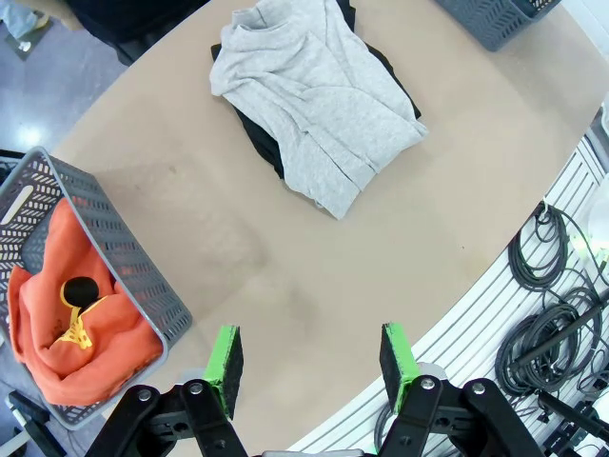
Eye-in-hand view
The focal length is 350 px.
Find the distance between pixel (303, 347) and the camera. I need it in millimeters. Around 448 mm.
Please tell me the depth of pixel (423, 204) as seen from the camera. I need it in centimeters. Around 45 cm.
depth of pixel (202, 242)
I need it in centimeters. Around 45 cm.
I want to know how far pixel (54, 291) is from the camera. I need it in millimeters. Around 316 mm.
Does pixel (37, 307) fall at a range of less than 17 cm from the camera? No.
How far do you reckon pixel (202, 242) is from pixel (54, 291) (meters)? Around 0.21 m.
